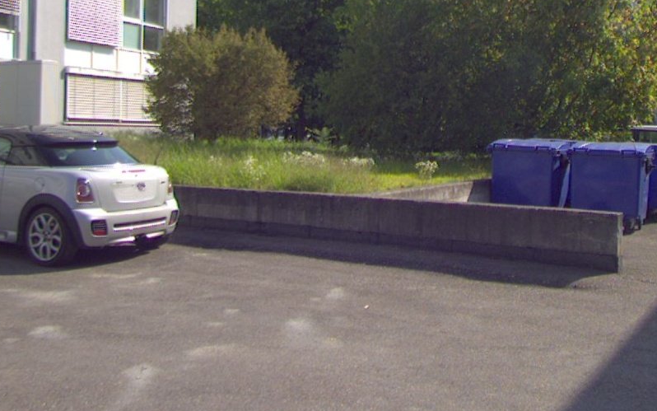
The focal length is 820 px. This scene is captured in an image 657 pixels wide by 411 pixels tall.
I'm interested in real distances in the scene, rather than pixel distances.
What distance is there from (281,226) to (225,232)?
697 mm

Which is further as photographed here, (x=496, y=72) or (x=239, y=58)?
(x=239, y=58)

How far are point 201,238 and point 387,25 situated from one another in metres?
9.69

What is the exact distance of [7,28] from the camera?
66.0ft

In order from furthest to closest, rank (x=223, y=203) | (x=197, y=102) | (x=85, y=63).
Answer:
1. (x=85, y=63)
2. (x=197, y=102)
3. (x=223, y=203)

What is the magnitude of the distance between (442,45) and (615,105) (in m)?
5.29

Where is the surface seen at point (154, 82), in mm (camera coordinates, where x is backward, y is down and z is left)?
(-20594, -2975, 4350)

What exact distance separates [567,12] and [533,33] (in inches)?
46.0

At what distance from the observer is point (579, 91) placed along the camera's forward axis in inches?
763

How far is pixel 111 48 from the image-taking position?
77.5 ft

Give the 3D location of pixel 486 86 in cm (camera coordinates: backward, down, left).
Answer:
(-1787, -253, -351)

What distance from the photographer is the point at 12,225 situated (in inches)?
353

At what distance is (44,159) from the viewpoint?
8.85 m

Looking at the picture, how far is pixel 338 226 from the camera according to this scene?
9.72m

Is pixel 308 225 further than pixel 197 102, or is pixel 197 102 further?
pixel 197 102

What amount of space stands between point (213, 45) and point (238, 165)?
32.3 feet

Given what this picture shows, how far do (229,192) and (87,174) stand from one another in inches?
90.8

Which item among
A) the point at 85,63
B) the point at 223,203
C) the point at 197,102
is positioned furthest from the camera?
the point at 85,63

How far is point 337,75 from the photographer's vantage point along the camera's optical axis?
18.3m

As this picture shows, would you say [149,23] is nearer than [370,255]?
No

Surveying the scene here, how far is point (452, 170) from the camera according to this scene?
15.0 meters

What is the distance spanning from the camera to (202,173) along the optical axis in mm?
11436

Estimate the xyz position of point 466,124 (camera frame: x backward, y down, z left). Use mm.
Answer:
(-17446, -1682, -2993)
